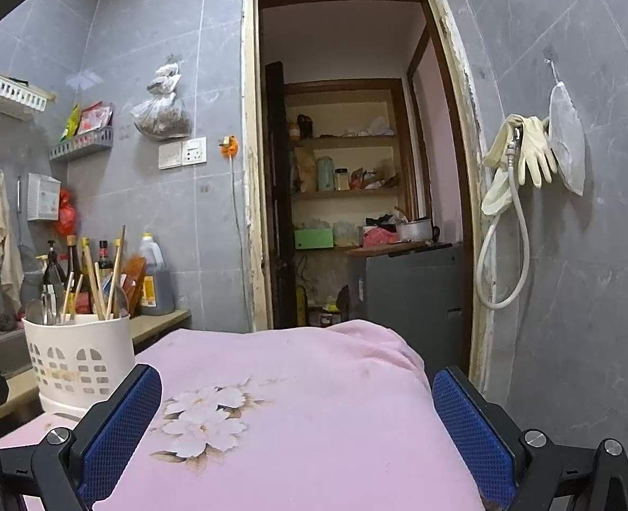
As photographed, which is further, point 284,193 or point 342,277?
point 342,277

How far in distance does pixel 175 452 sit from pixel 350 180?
2.188 metres

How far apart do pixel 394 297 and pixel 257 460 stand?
1125 millimetres

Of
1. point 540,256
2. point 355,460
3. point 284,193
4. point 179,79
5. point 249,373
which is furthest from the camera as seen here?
point 284,193

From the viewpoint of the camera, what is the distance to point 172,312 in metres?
0.943

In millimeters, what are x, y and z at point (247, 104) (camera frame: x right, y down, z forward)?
(-210, -494, 967)

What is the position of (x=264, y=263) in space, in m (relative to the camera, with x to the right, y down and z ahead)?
(-0.155, 0.025, 1.009)

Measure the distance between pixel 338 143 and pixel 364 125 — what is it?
0.251m

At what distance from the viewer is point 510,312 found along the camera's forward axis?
91.2 centimetres

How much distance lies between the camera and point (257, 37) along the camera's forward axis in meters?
0.983

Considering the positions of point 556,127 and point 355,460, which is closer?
point 355,460

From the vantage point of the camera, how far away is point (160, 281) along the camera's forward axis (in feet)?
2.994

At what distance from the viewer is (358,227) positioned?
2.244 meters

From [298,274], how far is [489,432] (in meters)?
2.247

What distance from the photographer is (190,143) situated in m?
0.963

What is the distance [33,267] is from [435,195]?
6.747ft

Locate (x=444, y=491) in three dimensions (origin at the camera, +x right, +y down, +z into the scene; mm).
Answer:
(107, 182, 192)

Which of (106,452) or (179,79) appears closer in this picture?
(106,452)

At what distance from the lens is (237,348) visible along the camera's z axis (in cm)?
57.3

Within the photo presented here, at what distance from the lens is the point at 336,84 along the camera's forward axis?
2157mm

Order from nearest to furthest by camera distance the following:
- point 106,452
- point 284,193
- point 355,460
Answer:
point 106,452 → point 355,460 → point 284,193

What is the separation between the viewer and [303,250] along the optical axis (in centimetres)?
222.3

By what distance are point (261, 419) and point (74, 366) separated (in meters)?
0.229
